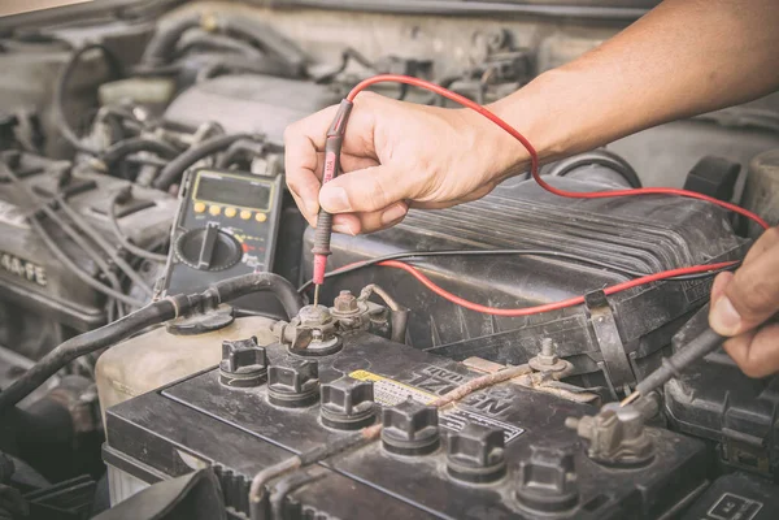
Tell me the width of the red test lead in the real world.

1.1 centimetres.

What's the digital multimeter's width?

10.4 centimetres.

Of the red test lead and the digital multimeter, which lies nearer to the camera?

The red test lead.

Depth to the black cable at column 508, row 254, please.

101.5 centimetres.

